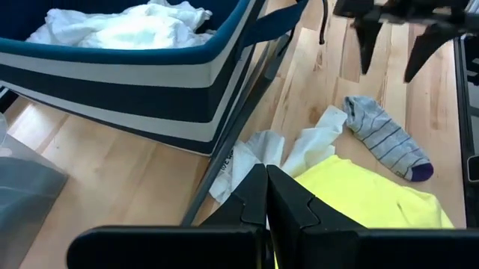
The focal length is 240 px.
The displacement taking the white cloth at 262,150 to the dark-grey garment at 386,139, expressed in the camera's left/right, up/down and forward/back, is 211 mm right, 16 mm up and 46 mm forward.
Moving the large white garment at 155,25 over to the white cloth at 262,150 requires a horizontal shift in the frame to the right.
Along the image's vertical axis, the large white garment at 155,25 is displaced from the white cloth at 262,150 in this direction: up.
